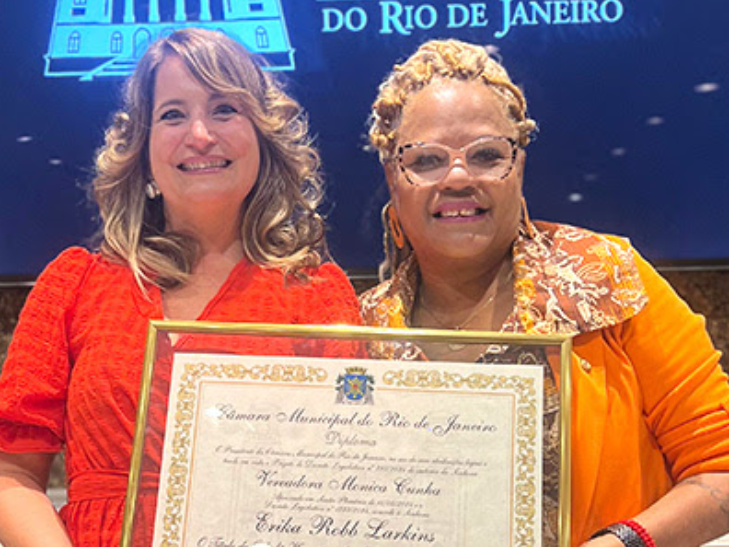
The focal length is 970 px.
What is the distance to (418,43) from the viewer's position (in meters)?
3.07

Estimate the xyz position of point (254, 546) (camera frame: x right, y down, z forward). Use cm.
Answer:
(-13, 32, 113)

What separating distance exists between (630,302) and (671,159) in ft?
6.36

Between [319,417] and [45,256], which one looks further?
[45,256]

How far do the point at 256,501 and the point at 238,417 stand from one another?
0.35ft

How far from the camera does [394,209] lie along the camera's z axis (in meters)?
1.44

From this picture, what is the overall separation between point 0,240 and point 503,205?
2.23m

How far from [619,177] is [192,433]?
2209 mm

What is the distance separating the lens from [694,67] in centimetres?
308

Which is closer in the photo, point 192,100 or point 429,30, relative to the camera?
point 192,100

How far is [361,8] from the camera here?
10.0 feet

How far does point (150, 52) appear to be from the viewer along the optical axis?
1.45 m

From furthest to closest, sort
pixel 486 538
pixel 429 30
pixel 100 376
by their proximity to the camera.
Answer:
pixel 429 30 → pixel 100 376 → pixel 486 538

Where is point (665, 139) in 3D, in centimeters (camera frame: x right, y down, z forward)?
(95, -42, 309)

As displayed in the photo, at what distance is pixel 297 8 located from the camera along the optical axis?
3052 mm

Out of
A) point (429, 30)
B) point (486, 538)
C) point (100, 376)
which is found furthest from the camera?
point (429, 30)

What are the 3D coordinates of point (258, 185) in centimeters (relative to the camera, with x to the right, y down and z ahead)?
(-16, -13, 148)

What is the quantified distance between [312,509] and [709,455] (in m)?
0.53

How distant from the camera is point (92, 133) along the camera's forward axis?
309 cm

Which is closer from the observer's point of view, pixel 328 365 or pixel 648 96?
pixel 328 365

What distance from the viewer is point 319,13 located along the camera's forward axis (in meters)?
3.06

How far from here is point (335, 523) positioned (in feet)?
3.70

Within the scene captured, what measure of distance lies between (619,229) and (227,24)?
1.38 m
